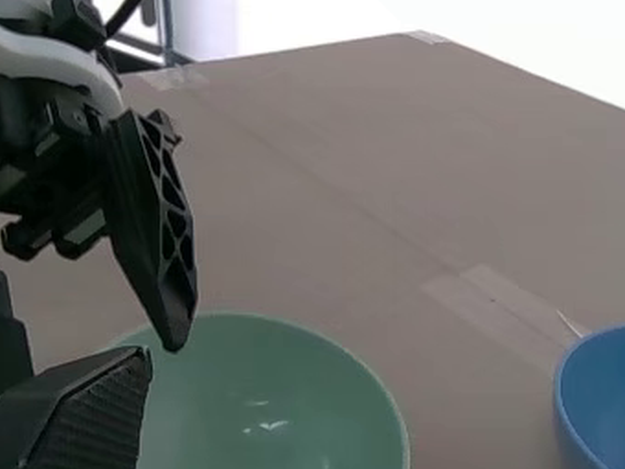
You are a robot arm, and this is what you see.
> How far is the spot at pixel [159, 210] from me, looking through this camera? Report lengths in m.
Roughly 0.203 m.
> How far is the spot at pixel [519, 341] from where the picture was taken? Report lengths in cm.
Roughly 42.4 cm.
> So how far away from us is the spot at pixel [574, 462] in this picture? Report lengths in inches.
Roughly 11.3 in.
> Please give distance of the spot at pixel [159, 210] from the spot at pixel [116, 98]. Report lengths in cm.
Roughly 4.8 cm.
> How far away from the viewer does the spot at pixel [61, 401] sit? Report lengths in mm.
Roughly 75 mm.
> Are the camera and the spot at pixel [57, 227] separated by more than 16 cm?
Yes.
